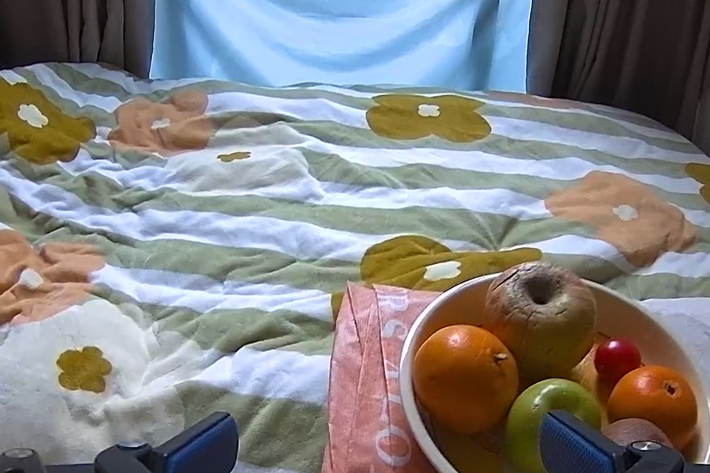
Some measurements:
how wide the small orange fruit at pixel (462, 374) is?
0.054 m.
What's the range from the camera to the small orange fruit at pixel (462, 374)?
0.263 m.
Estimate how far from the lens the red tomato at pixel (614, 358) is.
0.312 m.
